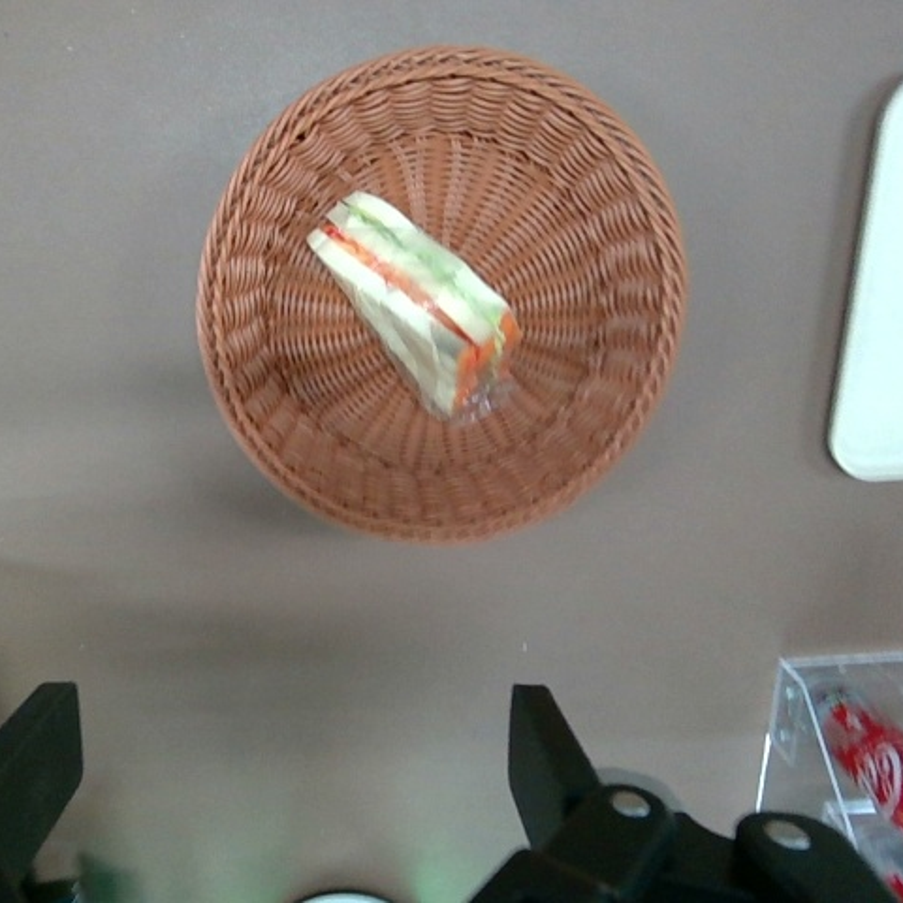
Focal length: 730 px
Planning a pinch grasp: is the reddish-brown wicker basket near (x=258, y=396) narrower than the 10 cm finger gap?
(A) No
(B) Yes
(A) No
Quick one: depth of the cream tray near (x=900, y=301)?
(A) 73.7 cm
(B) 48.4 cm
(B) 48.4 cm
